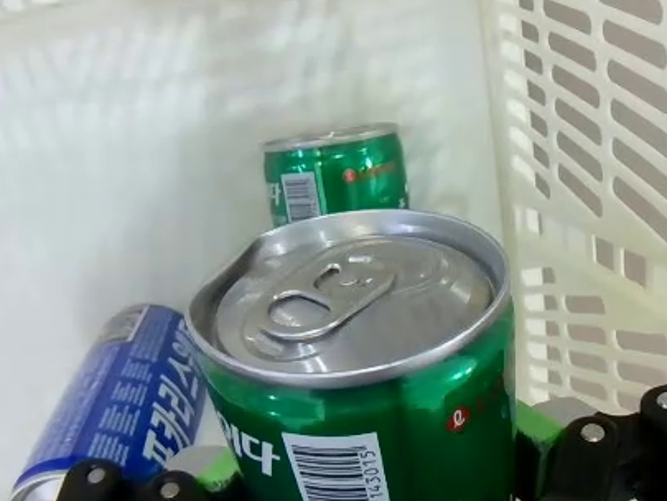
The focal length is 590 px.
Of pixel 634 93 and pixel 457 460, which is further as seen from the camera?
pixel 634 93

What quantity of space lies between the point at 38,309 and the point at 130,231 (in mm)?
59

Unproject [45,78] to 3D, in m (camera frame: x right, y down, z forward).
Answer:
(-0.122, -0.069, 0.222)

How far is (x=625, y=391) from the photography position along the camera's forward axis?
176mm

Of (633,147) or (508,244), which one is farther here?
(508,244)

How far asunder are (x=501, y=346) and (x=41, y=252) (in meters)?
0.209

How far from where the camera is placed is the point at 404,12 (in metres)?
0.229

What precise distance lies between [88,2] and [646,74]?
207 mm

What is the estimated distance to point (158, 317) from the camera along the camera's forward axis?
0.236 meters

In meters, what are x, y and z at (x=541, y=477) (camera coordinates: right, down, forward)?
(0.042, 0.048, 0.113)

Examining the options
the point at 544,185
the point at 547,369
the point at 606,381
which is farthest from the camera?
the point at 547,369

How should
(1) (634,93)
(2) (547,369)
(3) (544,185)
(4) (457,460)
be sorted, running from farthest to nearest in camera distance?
(2) (547,369), (3) (544,185), (1) (634,93), (4) (457,460)

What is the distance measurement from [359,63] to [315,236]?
12.5 cm

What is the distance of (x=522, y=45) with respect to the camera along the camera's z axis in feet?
0.685

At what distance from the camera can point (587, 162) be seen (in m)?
0.178

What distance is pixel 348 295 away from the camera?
11.3 centimetres

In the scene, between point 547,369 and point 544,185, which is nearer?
point 544,185

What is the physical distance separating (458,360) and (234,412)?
4.1 cm

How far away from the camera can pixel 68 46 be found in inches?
8.64

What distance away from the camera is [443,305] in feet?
0.346

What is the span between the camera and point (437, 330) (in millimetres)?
100

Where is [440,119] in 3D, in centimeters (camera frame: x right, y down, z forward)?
(4.4, -5.5, 24.1)

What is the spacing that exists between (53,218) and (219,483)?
0.167 meters
